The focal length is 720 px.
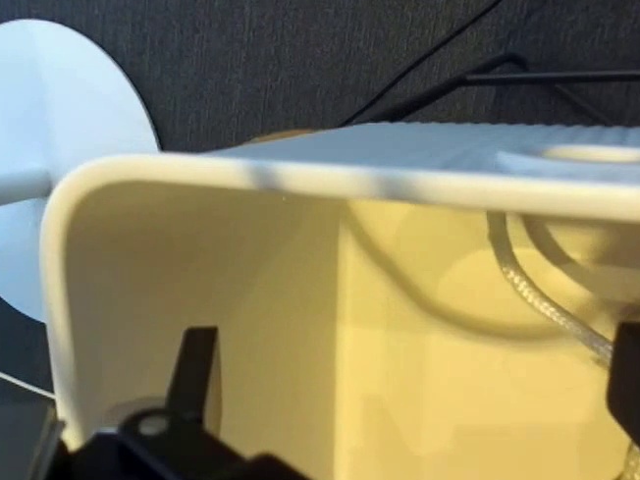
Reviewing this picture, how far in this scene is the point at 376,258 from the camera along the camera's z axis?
0.921ft

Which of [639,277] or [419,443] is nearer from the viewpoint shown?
[639,277]

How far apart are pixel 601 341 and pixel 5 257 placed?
1362 millimetres

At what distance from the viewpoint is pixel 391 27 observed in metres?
0.99

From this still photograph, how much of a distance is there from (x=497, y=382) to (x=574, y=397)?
2.8 cm

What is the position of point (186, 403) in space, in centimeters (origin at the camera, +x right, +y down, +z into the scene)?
(-2.3, 2.8, 12.1)

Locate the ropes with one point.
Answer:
[551, 305]

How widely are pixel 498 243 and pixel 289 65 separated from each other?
0.86 metres

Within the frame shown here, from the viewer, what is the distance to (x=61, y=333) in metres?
0.16

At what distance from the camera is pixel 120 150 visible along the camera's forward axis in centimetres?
123.0

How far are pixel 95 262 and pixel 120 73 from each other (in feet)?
3.62

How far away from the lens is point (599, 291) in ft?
0.81

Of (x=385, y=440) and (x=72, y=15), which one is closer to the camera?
(x=385, y=440)

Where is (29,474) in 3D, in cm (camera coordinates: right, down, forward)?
(-4.1, 3.3, 9.8)

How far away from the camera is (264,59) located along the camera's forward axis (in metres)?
1.09

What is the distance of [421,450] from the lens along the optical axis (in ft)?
0.97

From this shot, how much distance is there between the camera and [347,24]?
1021 millimetres

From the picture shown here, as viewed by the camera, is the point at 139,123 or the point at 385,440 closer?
the point at 385,440
